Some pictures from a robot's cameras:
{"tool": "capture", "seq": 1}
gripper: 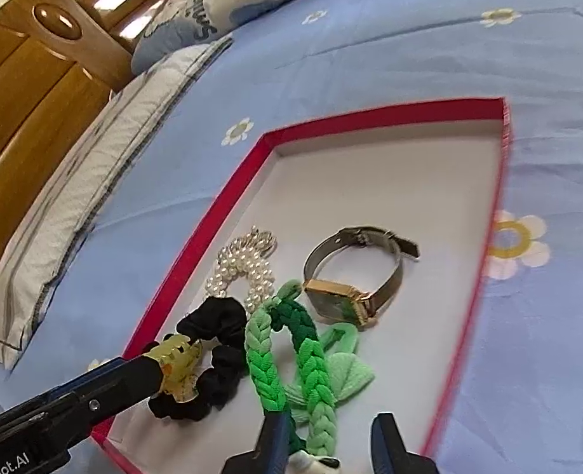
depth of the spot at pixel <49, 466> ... 4in
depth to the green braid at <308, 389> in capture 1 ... 6in
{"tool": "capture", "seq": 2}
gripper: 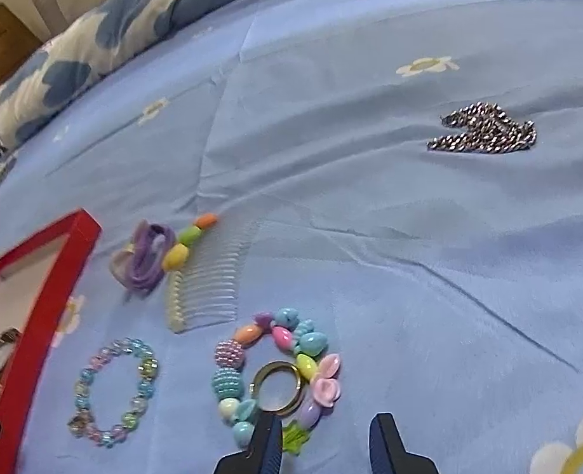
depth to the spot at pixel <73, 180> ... 18in
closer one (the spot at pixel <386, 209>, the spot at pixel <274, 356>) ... The spot at pixel <274, 356>
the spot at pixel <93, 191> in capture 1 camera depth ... 24in
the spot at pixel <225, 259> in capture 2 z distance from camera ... 9in
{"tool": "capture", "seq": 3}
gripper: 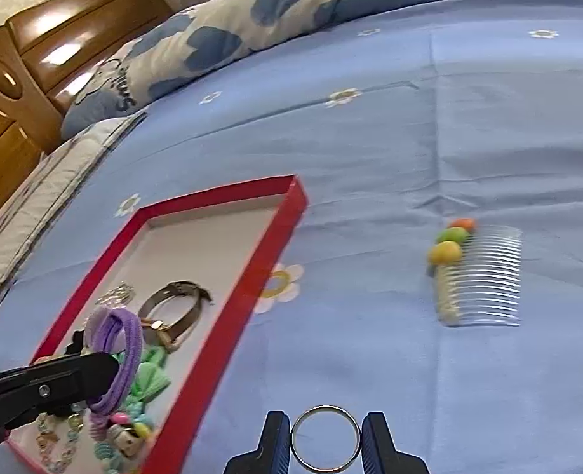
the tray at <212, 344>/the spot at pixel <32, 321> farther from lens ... The spot at pixel <32, 321>
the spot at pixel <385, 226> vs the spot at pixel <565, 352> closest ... The spot at pixel <565, 352>
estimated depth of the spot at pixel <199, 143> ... 22in
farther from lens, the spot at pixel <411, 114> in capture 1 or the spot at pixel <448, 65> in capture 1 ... The spot at pixel <448, 65> in capture 1
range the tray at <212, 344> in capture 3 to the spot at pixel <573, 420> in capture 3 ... 8in
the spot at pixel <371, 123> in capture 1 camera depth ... 11in
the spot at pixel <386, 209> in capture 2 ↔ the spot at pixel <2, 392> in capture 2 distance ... 10in
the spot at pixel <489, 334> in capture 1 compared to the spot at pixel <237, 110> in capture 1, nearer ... The spot at pixel <489, 334> in capture 1
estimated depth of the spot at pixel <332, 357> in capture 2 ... 6in
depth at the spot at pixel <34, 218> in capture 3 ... 26in
